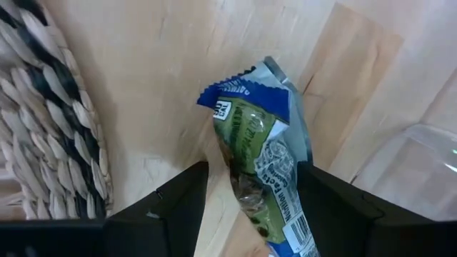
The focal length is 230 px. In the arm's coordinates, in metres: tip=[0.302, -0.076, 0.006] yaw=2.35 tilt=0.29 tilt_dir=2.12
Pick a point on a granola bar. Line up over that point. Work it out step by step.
Granola bar: pixel (258, 154)
Spot straight below the gripper: (251, 171)
Offset right in the image ≈ -0.006 m, after correcting for the viewing angle (in raw pixels, the point is right of the landing spot)
Offset up in the image ≈ 0.022 m
Image right, in the arm's axes = (cos(yaw), sin(yaw)) = (cos(2.35), sin(2.35)) = (-0.703, 0.711)
Image up, in the arm's axes = (-sin(yaw), cos(yaw)) = (-0.711, -0.703)
Move = offset right × image right + offset up × image up = -0.006 × (-0.703, 0.711) + 0.022 × (-0.711, -0.703) = (-0.011, -0.020) m
Goal = tip + move = (0.302, -0.076) + (-0.011, -0.020) = (0.291, -0.096) m
Length of the move = √((-0.011)² + (-0.020)²) = 0.023 m
Lined up to begin with (within 0.02 m)? 0.023 ≥ 0.02, so no
